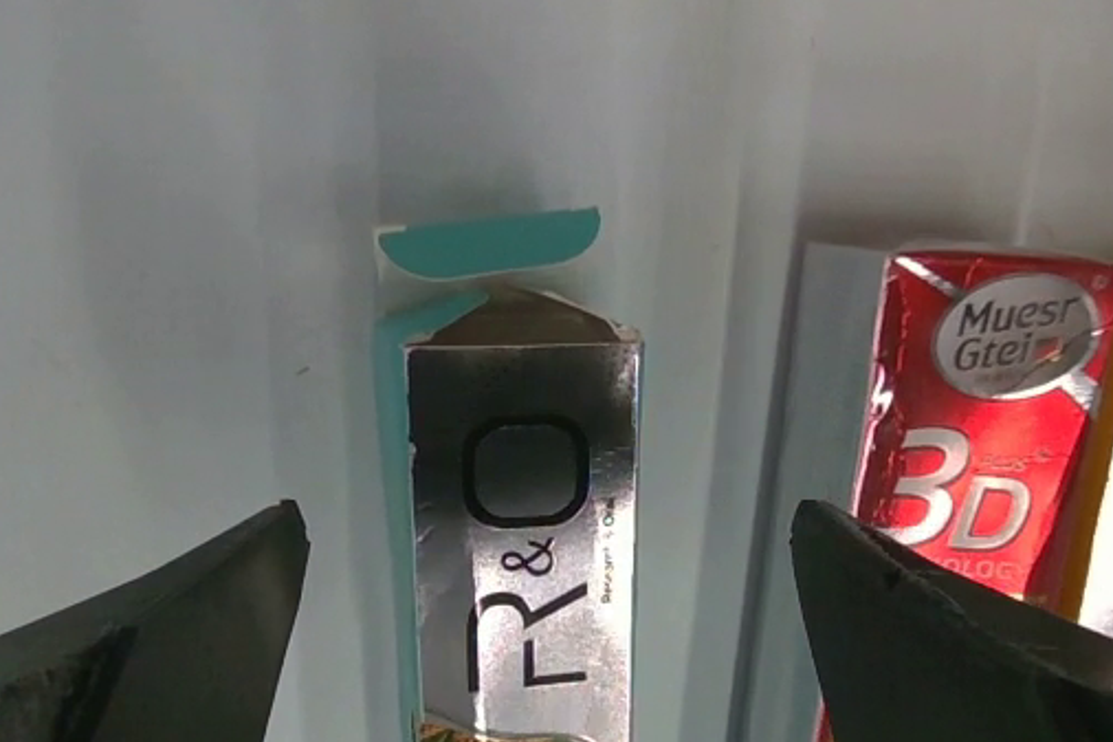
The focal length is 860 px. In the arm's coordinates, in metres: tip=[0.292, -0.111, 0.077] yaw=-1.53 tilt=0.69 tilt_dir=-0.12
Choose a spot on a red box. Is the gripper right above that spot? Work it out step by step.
Red box: pixel (990, 340)
Where the gripper would land: (530, 484)
Error right in the image ≈ 0.096 m
Error up in the image ≈ 0.027 m
Image right, in the arm's axes = (cos(yaw), sin(yaw)) = (cos(-1.53), sin(-1.53)) = (0.041, -0.999)
Image up, in the arm's axes = (-sin(yaw), cos(yaw)) = (0.999, 0.041)
Move = error right × image right + error up × image up = 0.096 × (0.041, -0.999) + 0.027 × (0.999, 0.041) = (0.031, -0.095) m
Goal = tip + move = (0.292, -0.111) + (0.031, -0.095) = (0.323, -0.206) m
Distance to move = √(0.031² + (-0.095)²) = 0.100 m
Lined up (within 0.02 m)? 0.100 ≥ 0.02, so no
